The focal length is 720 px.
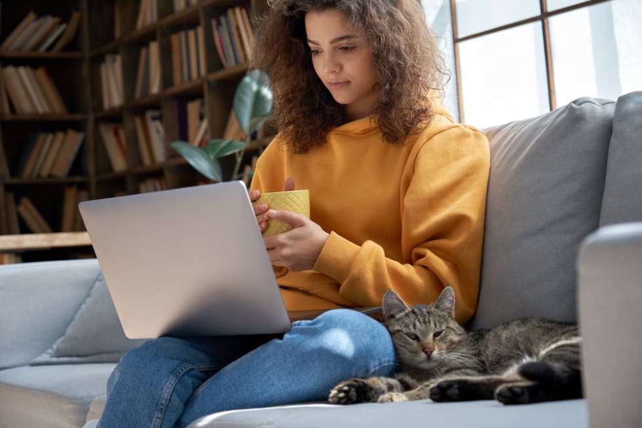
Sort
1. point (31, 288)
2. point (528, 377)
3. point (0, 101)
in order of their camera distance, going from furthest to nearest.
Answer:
point (0, 101) > point (31, 288) > point (528, 377)

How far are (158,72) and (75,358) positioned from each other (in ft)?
8.35

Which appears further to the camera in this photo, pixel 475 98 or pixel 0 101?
pixel 0 101

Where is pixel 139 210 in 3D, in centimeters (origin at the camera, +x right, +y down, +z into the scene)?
(-30, -1, 120)

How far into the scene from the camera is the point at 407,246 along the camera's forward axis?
5.13 feet

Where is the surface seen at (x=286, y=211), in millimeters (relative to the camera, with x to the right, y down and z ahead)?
(-67, -6, 1406)

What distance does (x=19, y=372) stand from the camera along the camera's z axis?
2098mm

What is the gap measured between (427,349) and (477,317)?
20 cm

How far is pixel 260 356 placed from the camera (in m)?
1.21

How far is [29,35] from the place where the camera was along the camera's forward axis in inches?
186

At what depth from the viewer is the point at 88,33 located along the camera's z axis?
4922 mm

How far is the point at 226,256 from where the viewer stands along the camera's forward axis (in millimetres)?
1156

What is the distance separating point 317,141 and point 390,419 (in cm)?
99

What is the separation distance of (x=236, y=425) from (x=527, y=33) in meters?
2.09

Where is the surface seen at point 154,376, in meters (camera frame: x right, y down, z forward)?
(-0.28, 0.27, 1.20)

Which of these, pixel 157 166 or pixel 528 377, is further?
pixel 157 166

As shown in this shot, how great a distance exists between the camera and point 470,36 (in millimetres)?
2920

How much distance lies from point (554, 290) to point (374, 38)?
713mm

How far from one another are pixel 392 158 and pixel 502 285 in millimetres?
391

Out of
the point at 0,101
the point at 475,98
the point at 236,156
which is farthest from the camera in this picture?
the point at 0,101

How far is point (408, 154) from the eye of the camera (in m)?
1.65

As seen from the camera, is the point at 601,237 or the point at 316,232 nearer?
the point at 601,237

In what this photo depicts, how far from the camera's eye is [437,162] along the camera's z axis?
5.14ft
